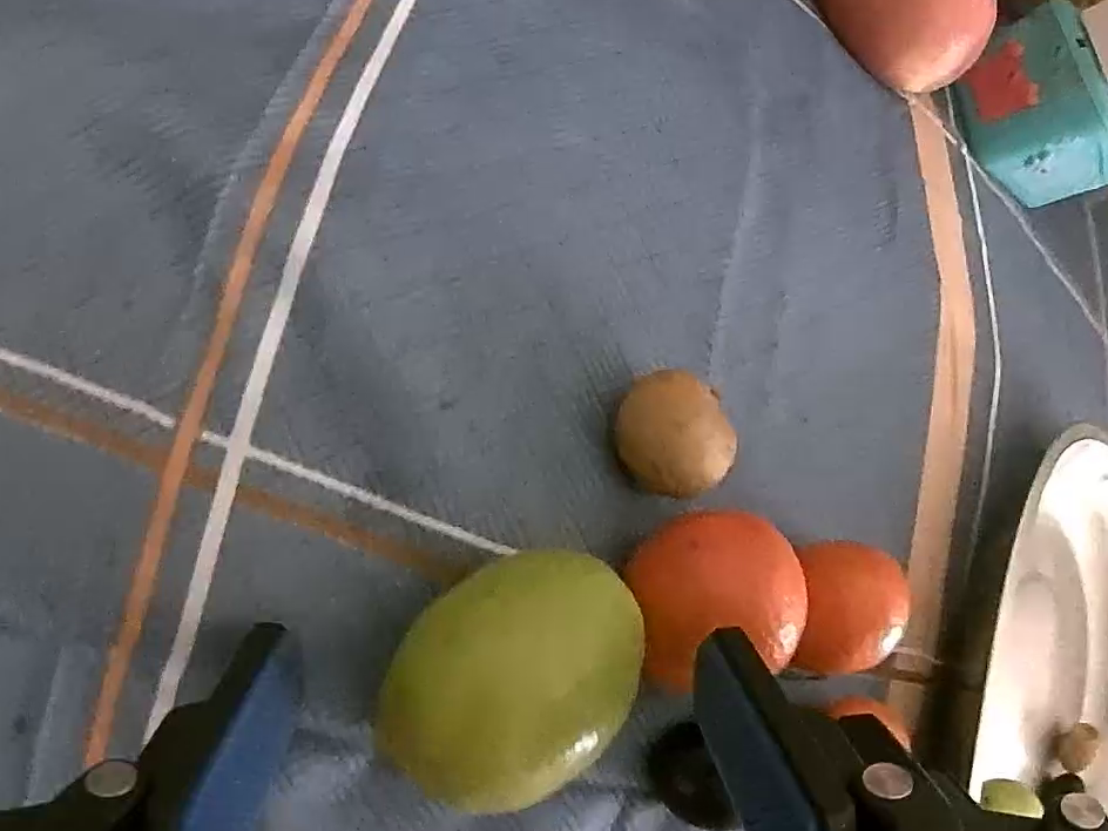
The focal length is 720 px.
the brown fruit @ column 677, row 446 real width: 23 mm
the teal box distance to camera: 236 mm
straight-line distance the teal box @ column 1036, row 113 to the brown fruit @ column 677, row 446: 279 mm
